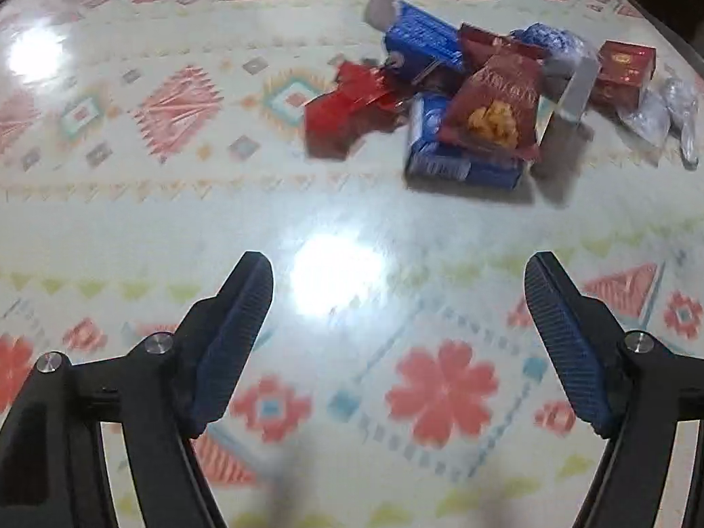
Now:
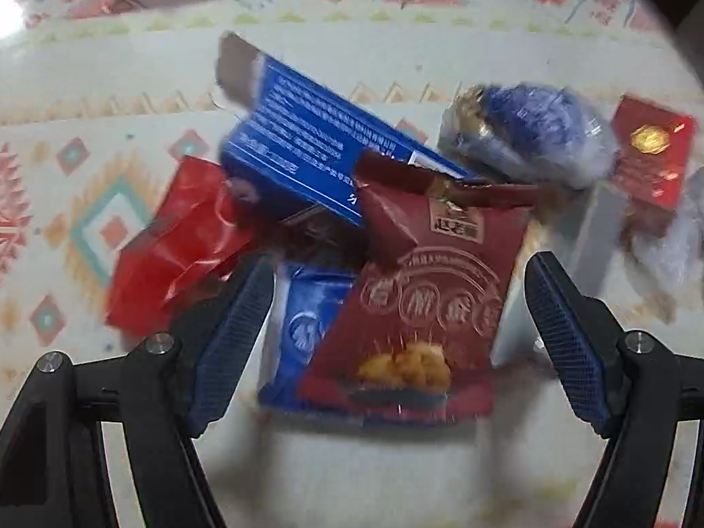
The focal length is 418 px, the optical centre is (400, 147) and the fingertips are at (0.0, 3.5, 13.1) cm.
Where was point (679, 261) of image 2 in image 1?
[652, 124]
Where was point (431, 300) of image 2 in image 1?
[502, 81]
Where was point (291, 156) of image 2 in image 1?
[422, 39]
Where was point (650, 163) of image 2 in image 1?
[623, 68]
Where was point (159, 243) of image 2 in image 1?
[342, 87]
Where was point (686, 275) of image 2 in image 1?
[663, 140]
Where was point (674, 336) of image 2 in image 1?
[660, 175]
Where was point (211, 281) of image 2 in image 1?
[371, 111]
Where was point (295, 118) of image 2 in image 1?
[421, 25]
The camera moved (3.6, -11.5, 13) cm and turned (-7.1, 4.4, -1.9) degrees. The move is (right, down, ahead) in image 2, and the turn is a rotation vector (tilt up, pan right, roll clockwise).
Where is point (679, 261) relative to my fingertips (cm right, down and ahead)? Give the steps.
Match in image 1: (652, 124)
Lens distortion: too large to triangulate
Depth ≈ 18.8 cm
Right of the camera ≈ 15.5 cm
Down from the camera ≈ 6.3 cm
Offset = (right, down, depth) − fingertips = (15.5, 6.3, 18.8) − (0.0, 3.5, 13.1) = (15.5, 2.8, 5.7) cm
Would the fingertips close on that exact spot? no
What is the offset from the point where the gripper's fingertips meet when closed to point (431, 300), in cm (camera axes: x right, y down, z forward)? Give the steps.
Match in image 1: (502, 81)
Lens distortion: small
Without the rotation = (502, 81) rotated by (7.1, -4.4, 1.9) degrees = (474, 31)
Shift in y = 31 − 300 = -269 px
Pixels from centre = 31 − 147 = -116 px
Depth = (focal length × move down − pixels from centre × move ahead) ÷ shift = (418 × (-11.5) − (-116) × 13) ÷ (-269) = (-4807 − (-1508)) ÷ (-269) = -3299 ÷ (-269) = 12.3 cm
Right of the camera ≈ 1.0 cm
Down from the camera ≈ 4.7 cm
Offset = (right, down, depth) − fingertips = (1.0, 4.7, 12.3) − (0.0, 3.5, 13.1) = (1.0, 1.2, -0.8) cm
Would the fingertips close on that exact spot? yes
